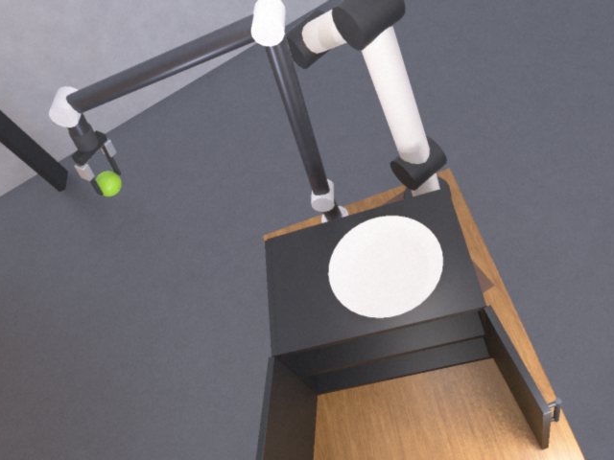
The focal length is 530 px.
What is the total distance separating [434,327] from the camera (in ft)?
3.740

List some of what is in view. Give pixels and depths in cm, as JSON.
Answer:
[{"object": "plate", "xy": [386, 266], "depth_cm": 110.1}]

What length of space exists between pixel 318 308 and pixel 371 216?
24.2 centimetres

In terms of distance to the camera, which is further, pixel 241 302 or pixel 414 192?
pixel 241 302

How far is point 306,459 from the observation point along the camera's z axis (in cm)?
117.8

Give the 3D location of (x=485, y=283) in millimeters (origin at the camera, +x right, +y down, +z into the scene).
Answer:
(438, 131, 1308)

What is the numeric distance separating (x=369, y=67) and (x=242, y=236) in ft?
5.702

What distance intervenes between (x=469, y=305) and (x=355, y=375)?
396mm

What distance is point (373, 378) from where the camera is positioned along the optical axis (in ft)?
4.140

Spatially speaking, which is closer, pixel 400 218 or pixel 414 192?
pixel 400 218

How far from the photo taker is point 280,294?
1.157 m

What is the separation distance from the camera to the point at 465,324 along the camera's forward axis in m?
1.120

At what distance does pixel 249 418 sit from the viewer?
2.197 m

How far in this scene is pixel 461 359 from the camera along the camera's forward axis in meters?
1.215

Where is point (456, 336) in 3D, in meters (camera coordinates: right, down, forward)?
(0.311, 0.223, 1.113)

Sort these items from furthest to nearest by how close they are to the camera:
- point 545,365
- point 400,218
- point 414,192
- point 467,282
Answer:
point 545,365
point 414,192
point 400,218
point 467,282

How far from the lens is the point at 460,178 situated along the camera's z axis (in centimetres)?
248.0

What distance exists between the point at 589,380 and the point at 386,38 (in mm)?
1457
